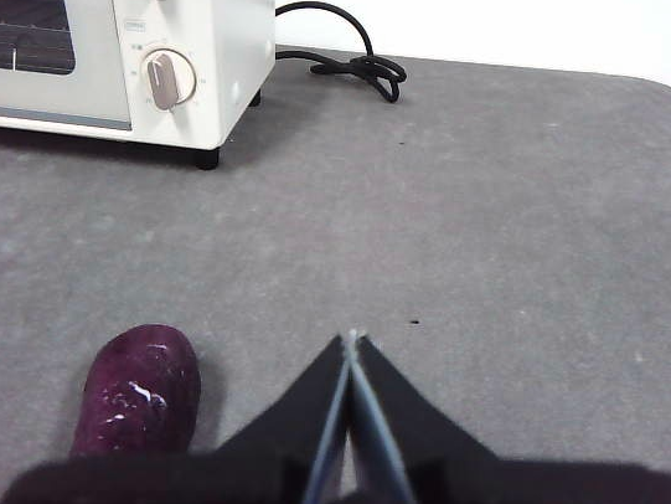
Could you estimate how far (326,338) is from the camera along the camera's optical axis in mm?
301

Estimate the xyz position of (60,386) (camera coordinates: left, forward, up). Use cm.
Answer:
(12.6, 26.4, -6.2)

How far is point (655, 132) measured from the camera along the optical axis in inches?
23.12

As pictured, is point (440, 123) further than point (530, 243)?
Yes

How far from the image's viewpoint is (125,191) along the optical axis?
407mm

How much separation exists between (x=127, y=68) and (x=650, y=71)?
679 mm

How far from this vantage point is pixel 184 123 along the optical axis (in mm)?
398

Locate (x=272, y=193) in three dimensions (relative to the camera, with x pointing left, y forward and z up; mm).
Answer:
(48, 422, 45)

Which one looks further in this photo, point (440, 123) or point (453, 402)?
point (440, 123)

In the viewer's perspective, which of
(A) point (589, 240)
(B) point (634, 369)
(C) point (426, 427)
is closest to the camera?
(C) point (426, 427)

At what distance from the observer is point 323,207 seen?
411 millimetres

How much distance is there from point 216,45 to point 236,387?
9.10 inches

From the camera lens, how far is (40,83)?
1.295ft

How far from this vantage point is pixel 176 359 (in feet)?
0.76

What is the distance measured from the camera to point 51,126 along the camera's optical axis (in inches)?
16.18

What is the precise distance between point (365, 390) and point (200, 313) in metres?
0.22

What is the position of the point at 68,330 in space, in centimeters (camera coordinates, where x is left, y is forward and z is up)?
(13.6, 29.3, -4.0)

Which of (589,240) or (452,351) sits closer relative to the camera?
(452,351)

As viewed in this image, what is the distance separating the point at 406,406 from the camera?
9.4 centimetres

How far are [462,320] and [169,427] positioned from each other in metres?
0.17

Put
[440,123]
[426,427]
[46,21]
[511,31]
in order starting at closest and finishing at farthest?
[426,427] < [46,21] < [440,123] < [511,31]

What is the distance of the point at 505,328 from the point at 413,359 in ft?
0.21

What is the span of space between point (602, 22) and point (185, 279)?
0.65 m
